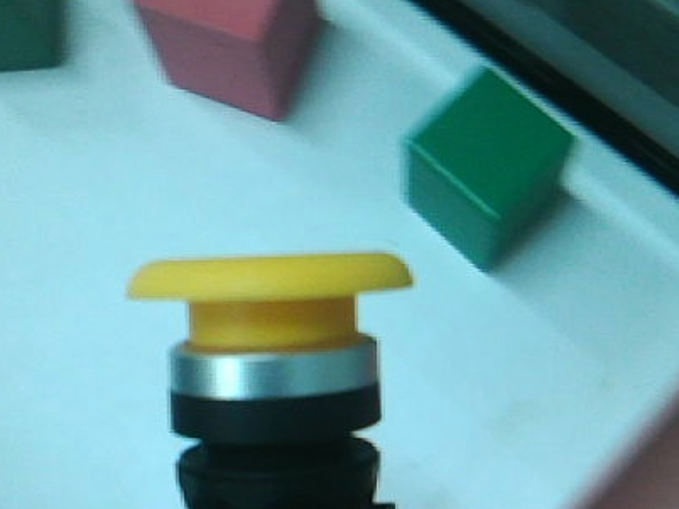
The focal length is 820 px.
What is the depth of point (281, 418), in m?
0.09
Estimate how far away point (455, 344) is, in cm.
33.1
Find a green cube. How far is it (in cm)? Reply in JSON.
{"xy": [485, 158], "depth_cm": 29.8}
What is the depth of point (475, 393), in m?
0.32
